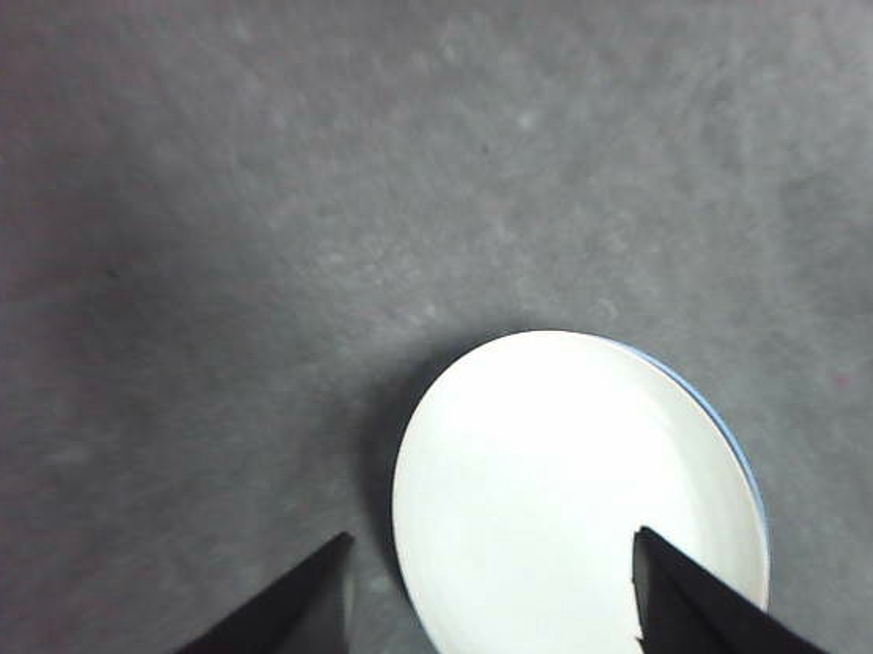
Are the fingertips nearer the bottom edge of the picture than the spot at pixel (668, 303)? Yes.
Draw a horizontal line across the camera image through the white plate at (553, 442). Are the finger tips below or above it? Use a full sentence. In the camera image, the finger tips are below the white plate at (553, 442).
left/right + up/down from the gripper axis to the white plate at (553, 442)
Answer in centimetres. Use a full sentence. In the end effector's frame, pointing the fingers straight at the white plate at (553, 442) calls for a shift of 3.0 cm right and 9.6 cm down.
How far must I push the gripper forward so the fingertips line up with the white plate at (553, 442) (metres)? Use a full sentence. Counting only the direction the gripper points, the white plate at (553, 442) is ahead of the jaw tips by 0.245 m.
